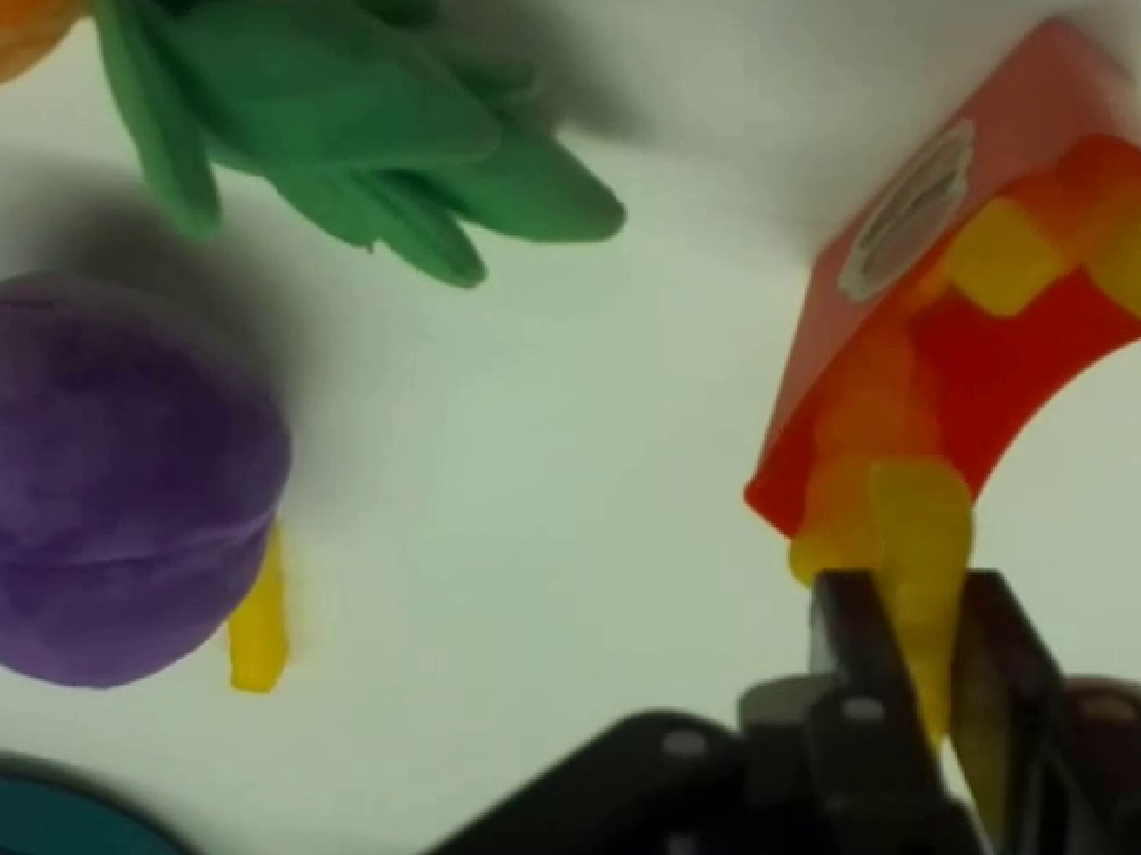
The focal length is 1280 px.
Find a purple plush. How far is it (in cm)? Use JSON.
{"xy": [96, 482], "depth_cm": 22.0}
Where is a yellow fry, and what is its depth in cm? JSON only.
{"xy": [924, 513], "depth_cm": 16.1}
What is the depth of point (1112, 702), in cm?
12.9
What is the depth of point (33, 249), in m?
0.25
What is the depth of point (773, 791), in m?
0.12
